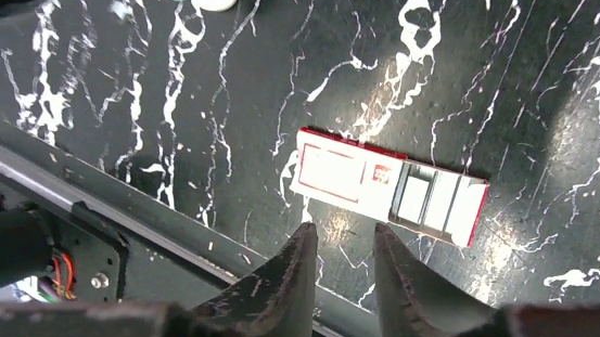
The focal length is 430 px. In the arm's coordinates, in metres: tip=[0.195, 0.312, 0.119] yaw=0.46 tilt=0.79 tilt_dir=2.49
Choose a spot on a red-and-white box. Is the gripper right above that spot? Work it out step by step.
Red-and-white box: pixel (388, 185)
Spot straight below the gripper: (423, 187)
Error right in the image ~ -0.019 m
Error up in the image ~ -0.001 m
Image right, in the arm's axes = (cos(yaw), sin(yaw)) = (cos(0.46), sin(0.46)) = (0.896, 0.444)
Image up, in the arm's axes = (-sin(yaw), cos(yaw)) = (-0.444, 0.896)
Move = error right * image right + error up * image up = -0.019 * (0.896, 0.444) + (-0.001) * (-0.444, 0.896) = (-0.017, -0.009) m
Target = tip + move = (0.195, 0.312) + (-0.017, -0.009) = (0.178, 0.303) m
Distance to move = sqrt((-0.017)**2 + (-0.009)**2) = 0.019 m
Lined up (within 0.02 m)? 0.019 < 0.02, so yes
